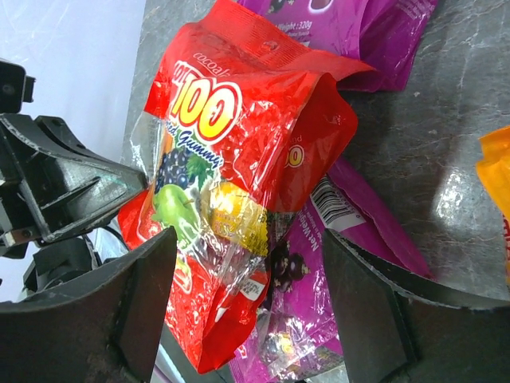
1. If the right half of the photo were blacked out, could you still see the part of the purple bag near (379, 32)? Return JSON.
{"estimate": "no"}
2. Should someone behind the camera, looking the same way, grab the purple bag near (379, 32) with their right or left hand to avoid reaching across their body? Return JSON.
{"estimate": "right"}
